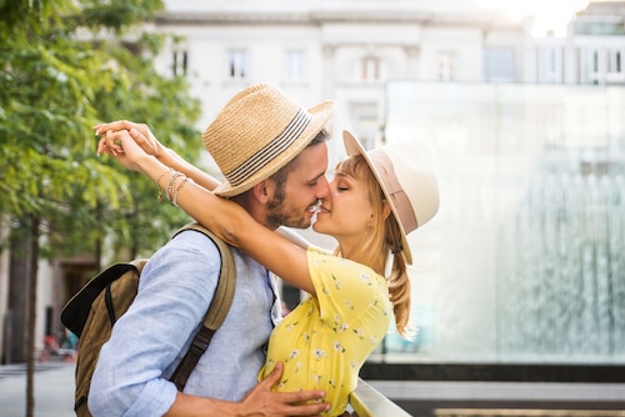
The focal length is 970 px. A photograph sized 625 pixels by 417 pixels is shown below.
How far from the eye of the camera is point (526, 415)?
1696 centimetres

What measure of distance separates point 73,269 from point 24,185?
34929mm

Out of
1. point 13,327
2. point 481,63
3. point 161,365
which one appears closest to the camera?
point 161,365

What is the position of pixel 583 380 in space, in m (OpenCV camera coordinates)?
(4.95, 3.15, 17.61)

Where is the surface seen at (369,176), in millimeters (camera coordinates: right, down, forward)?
(169, -94, 2877)

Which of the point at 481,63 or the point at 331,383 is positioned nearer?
the point at 331,383

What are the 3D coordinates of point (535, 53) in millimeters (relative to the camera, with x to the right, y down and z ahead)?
(10498, -7324, 45557)

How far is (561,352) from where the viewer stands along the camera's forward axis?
824 inches

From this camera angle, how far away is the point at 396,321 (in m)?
3.09

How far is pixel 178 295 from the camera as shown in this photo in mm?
2149

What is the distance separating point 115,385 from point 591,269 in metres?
20.4

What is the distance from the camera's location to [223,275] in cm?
229

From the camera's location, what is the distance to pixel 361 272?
99.6 inches

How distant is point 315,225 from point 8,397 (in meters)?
16.2

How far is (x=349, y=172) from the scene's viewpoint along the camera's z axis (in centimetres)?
289

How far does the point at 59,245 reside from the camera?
19256mm

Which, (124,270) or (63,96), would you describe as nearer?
(124,270)

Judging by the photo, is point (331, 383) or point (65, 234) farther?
point (65, 234)

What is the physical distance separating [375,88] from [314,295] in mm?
39129

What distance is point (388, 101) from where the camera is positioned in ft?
64.2

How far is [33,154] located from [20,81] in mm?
1568

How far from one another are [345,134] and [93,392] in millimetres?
1265

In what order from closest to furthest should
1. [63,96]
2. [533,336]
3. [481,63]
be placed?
[63,96], [533,336], [481,63]
